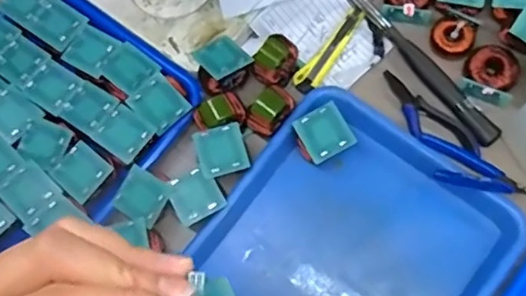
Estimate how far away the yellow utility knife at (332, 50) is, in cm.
59.5
